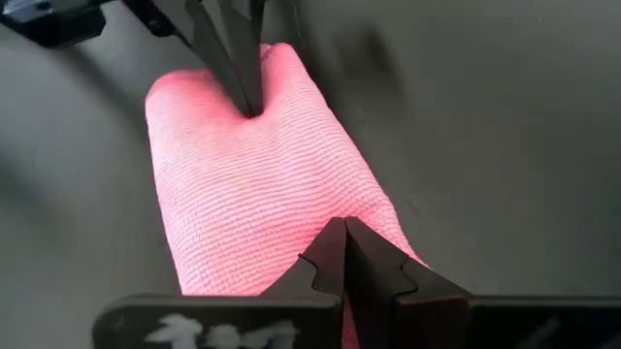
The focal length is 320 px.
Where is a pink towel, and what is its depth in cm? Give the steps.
Location: (264, 174)
Endpoints: (158, 194), (356, 148)
Size in the image = √((356 - 158)² + (194 - 148)²) = 203 px
Real size ≈ 8.4 cm
Distance = focal length × real size / size in the image = 320 × 8.4 / 203 = 13.2 cm
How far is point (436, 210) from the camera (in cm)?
11.8
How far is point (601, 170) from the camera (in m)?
0.108
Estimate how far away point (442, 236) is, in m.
0.113
